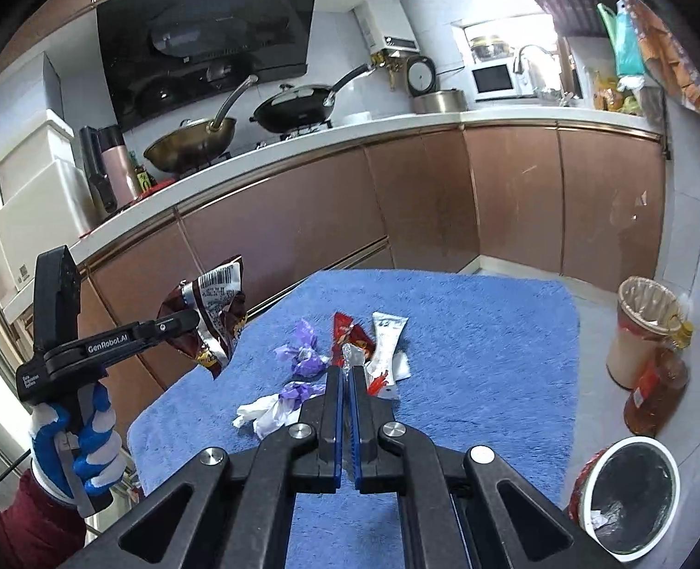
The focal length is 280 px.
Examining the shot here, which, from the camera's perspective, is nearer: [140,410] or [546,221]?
[140,410]

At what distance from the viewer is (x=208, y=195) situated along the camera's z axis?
580 millimetres

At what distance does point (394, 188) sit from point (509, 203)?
577 millimetres

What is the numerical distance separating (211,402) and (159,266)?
352 mm

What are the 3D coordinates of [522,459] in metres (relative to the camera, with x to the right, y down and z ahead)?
(0.171, 0.167, 0.200)

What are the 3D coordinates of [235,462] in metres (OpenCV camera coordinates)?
(-0.032, 0.049, 0.063)

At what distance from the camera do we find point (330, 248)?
0.82m

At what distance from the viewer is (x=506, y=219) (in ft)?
3.70

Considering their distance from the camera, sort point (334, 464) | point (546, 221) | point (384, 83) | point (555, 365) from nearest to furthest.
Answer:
point (334, 464)
point (555, 365)
point (546, 221)
point (384, 83)

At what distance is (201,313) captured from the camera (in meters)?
0.23

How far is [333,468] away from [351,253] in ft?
2.68

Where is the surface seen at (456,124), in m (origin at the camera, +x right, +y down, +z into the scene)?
(0.466, -0.703, 1.038)

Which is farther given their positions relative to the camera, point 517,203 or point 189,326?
point 517,203

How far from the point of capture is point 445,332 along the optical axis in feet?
1.31

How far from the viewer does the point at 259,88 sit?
1034 mm

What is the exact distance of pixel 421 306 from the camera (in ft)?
1.54

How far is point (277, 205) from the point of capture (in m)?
0.69

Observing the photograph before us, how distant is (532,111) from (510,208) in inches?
17.92

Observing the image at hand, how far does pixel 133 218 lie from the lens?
1.564ft

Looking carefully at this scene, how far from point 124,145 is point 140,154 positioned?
1.496 feet

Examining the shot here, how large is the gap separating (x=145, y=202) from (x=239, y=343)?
379mm

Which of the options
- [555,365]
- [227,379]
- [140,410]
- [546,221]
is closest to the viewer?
[555,365]

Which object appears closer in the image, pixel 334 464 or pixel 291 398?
pixel 334 464
